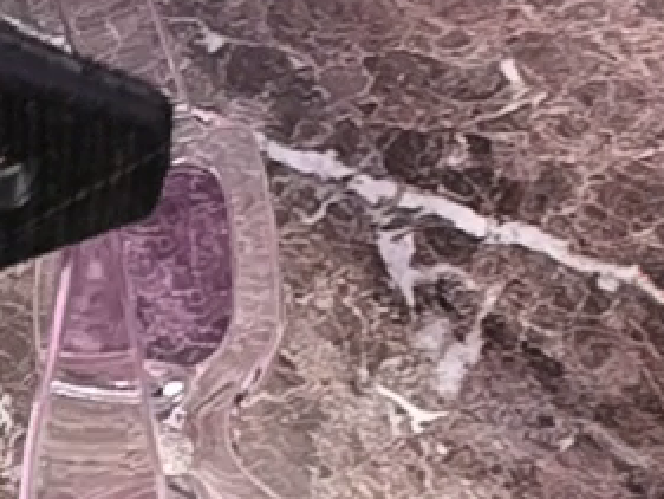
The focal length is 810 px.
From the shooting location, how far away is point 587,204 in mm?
183

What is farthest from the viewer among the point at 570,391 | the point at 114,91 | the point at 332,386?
the point at 332,386

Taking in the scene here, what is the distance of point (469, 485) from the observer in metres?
0.17

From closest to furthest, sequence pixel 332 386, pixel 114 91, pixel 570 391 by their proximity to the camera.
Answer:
pixel 114 91 < pixel 570 391 < pixel 332 386

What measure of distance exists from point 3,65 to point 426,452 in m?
0.14

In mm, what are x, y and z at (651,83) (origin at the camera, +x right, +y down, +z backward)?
(78, -40, -185)

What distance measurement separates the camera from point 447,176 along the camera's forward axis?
0.20 meters

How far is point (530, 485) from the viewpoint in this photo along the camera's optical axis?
16.8 cm

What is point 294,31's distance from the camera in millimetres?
232

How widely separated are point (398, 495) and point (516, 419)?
0.104 feet

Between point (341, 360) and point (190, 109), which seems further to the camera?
point (190, 109)

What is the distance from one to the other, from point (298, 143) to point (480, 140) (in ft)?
0.17

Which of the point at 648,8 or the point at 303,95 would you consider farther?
the point at 303,95

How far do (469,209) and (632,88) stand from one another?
50 millimetres

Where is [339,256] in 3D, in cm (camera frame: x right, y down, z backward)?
(0.2, 0.2, -20.4)

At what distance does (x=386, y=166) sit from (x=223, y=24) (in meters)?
0.08

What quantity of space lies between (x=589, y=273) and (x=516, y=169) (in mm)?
31

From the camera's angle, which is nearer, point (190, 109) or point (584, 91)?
point (584, 91)

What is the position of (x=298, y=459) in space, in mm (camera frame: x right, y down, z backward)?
(-7, 50, -191)

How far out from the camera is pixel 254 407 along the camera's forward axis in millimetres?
199

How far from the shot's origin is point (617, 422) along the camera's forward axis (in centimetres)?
16.5

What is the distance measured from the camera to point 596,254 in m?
0.18

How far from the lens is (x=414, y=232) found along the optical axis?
198 mm
